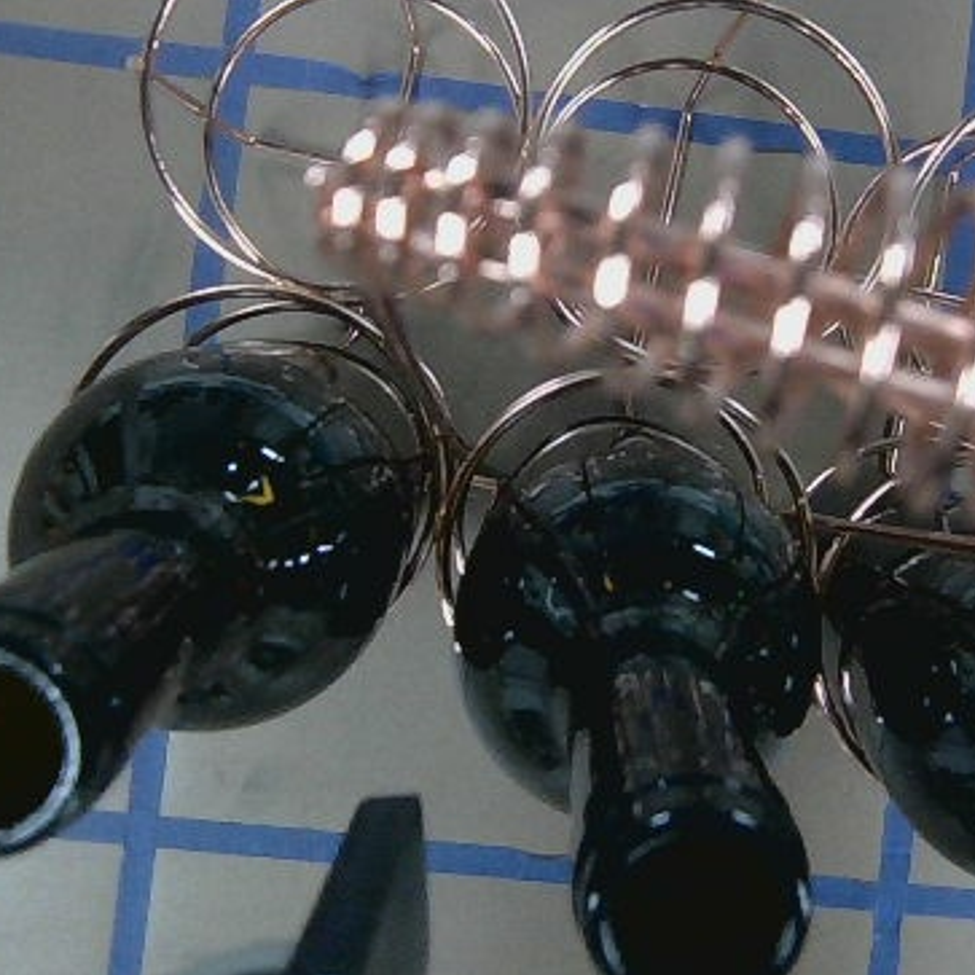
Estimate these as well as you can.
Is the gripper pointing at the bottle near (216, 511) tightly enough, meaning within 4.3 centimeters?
no
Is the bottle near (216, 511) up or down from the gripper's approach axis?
up
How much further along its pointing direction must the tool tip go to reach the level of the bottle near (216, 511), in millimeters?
47 millimeters
